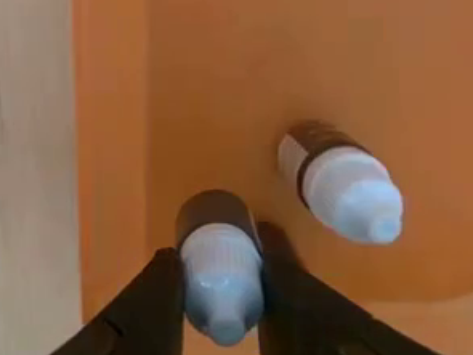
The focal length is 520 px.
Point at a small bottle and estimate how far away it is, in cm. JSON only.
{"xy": [340, 180], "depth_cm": 10.4}
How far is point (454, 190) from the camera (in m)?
0.146
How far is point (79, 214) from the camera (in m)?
0.144
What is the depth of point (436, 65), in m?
0.134
